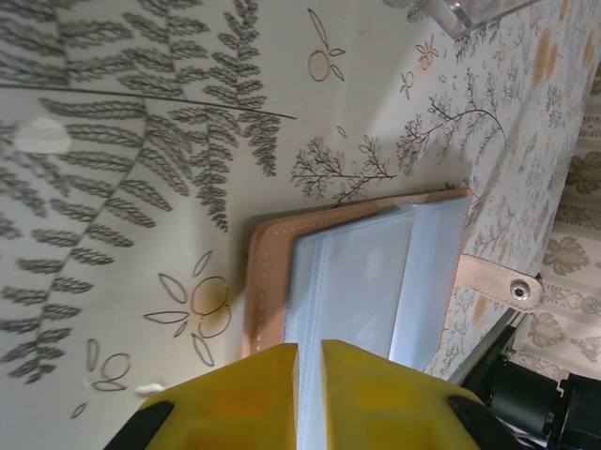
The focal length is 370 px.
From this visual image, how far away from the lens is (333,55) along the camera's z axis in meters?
0.102

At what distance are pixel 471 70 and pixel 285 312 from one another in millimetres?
154

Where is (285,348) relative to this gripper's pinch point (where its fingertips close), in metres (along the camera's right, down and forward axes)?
(-0.006, -0.006, -0.009)

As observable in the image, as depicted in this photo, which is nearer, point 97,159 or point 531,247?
point 97,159

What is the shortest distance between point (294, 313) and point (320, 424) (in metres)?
0.052

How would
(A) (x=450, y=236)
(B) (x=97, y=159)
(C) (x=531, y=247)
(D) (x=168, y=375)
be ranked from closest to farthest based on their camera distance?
1. (B) (x=97, y=159)
2. (D) (x=168, y=375)
3. (A) (x=450, y=236)
4. (C) (x=531, y=247)

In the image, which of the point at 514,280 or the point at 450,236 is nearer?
the point at 450,236

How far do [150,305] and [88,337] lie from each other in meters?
0.013

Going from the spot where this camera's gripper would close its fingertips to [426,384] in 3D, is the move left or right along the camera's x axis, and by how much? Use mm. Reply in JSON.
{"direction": "right", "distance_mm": 21}

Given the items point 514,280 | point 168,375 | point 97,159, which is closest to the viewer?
point 97,159

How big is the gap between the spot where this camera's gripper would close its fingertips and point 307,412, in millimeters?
37

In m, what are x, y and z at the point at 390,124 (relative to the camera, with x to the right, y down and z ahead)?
(0.032, -0.037, 0.133)

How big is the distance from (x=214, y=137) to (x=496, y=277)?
0.631 ft

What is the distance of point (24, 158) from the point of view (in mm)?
56

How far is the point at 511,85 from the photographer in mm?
232

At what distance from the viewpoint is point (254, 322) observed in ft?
0.310

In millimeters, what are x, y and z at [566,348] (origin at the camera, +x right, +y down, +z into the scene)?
(457, 214, 629)

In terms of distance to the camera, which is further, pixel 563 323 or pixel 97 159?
pixel 563 323

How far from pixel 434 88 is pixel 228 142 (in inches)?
4.21

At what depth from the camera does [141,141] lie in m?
0.068

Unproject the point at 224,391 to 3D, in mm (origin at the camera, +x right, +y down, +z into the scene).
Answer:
(-15, 32, 71)

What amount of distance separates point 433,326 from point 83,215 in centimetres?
18.0

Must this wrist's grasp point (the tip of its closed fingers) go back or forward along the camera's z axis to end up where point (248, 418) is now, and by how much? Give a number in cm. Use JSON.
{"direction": "back", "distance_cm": 3.5}

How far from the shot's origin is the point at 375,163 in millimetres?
132

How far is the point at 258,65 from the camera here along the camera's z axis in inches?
3.30

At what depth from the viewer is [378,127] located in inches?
5.03

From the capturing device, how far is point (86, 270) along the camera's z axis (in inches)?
2.62
